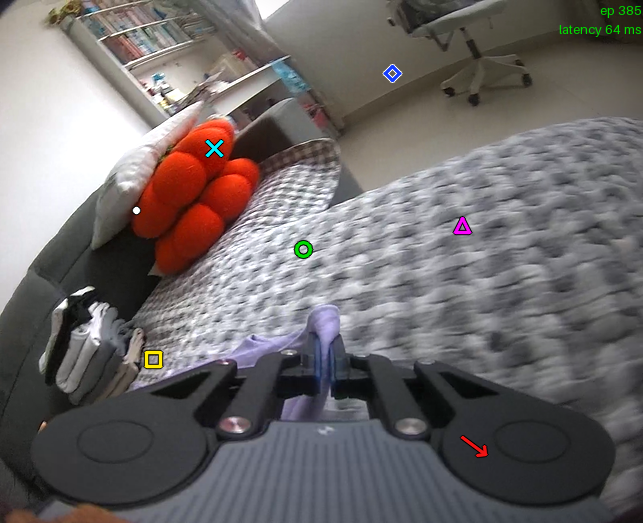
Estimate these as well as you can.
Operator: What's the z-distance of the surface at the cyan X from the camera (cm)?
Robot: Close to 63.4 cm.
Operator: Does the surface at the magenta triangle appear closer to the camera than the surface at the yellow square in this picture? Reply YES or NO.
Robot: YES
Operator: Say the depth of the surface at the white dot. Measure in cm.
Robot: Depth: 63.1 cm.
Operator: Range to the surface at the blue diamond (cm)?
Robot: I'd estimate 178.7 cm.
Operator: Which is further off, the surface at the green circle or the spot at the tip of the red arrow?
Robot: The surface at the green circle, by depth.
